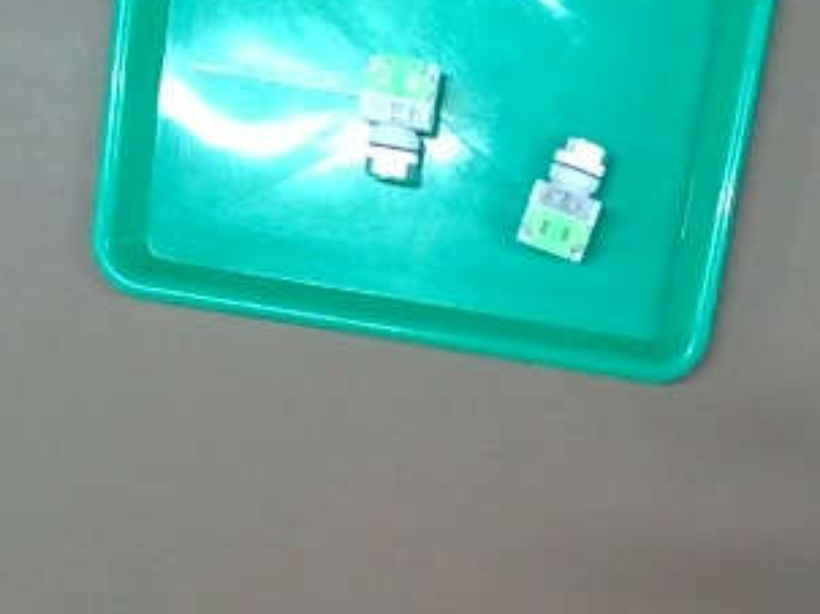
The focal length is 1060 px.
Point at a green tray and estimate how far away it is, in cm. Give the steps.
Pixel: (218, 254)
Edge pixels: (113, 38), (744, 153)
Apparent size = √((744 - 113)² + (153 - 38)²) = 641 px
Real size ≈ 33.6 cm
Distance from the camera = focal length · real size / apparent size = 1060 · 33.6 / 641 = 55.6 cm
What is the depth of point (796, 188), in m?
0.588
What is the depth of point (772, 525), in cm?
62.4
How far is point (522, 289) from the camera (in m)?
0.594
